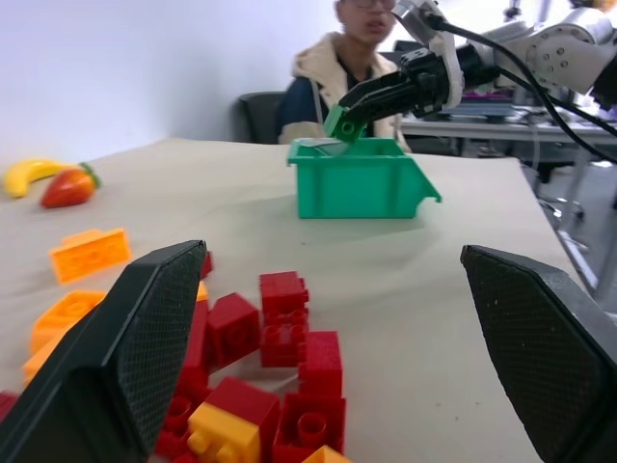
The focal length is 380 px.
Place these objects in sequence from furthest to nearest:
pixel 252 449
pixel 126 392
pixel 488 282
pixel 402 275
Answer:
pixel 402 275 > pixel 252 449 > pixel 488 282 > pixel 126 392

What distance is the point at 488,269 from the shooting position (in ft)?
0.299

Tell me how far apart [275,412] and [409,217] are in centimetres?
32.6

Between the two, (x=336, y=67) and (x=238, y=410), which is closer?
(x=238, y=410)

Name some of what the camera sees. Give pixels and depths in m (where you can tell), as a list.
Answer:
- green block [340,125]: 0.401 m
- teal bin [357,180]

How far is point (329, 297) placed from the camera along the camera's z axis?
0.302 m

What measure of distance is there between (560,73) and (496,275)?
0.354 m

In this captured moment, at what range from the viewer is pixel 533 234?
410mm

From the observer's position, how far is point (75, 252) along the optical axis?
0.322 m

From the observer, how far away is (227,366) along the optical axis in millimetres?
235

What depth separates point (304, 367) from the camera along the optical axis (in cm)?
19.3

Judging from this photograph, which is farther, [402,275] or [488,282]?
[402,275]

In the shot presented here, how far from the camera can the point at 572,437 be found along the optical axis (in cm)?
6.3

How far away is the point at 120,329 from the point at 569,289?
0.261 ft

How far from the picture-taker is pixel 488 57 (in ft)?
1.197

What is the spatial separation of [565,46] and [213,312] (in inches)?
14.58

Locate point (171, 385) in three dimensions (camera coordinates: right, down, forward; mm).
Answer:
(-28, 31, 77)

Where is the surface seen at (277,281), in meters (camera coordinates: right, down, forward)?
(-0.022, 0.035, 0.274)
